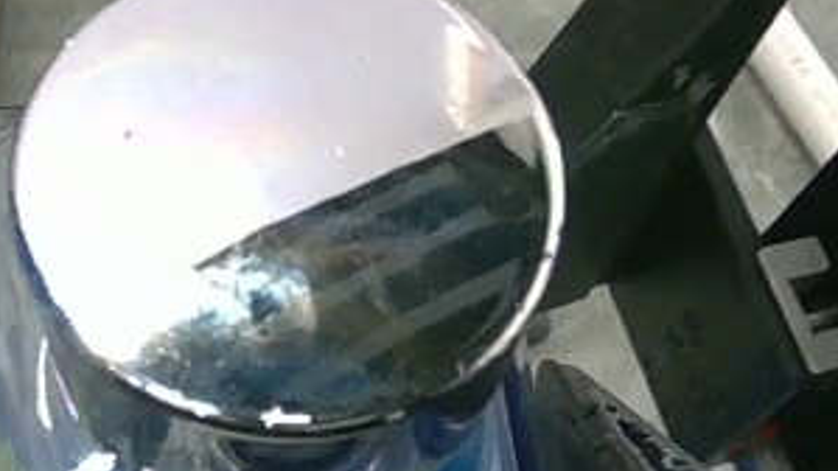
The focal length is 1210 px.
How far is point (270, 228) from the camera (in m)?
0.09
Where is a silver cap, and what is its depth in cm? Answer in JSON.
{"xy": [284, 186], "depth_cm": 9.3}
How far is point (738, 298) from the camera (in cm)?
19.0
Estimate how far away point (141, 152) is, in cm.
9.3
